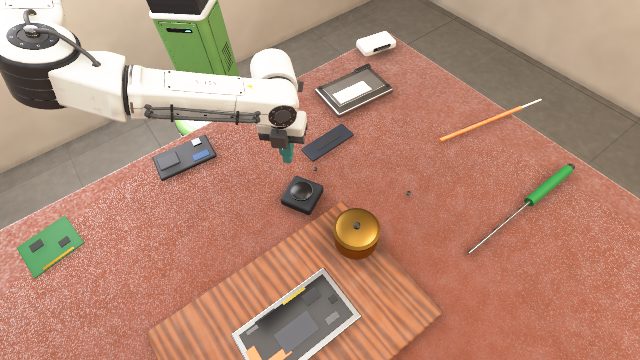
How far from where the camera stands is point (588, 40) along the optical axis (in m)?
2.059

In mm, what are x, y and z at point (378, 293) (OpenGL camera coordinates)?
(132, -256, -805)

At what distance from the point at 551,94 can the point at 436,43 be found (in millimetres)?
811

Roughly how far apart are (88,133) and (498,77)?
2584mm

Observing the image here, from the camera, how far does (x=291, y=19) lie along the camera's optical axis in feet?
8.291

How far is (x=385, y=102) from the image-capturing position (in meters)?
1.166

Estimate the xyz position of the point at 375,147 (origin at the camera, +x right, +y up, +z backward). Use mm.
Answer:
(165, 97, -1061)

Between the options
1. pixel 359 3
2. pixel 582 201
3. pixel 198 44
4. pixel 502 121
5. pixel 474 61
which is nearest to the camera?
pixel 582 201

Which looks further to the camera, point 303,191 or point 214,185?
point 214,185

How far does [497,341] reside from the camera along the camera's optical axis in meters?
0.751

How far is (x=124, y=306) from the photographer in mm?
827

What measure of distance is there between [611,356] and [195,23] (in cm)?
139.1

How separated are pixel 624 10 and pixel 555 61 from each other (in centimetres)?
44.6

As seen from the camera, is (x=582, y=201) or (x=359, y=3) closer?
(x=582, y=201)

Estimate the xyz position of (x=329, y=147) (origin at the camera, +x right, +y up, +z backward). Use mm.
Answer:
(28, 96, -1056)

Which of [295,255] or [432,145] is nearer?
[295,255]

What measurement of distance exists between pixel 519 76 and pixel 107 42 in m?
2.446

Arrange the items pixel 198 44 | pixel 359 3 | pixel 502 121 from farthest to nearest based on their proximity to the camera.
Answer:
1. pixel 359 3
2. pixel 198 44
3. pixel 502 121

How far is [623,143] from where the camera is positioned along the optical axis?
1.949 metres

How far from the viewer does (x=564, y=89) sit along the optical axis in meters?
2.203

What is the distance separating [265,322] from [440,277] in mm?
412

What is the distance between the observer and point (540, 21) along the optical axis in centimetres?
222.1

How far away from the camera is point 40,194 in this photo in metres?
1.929
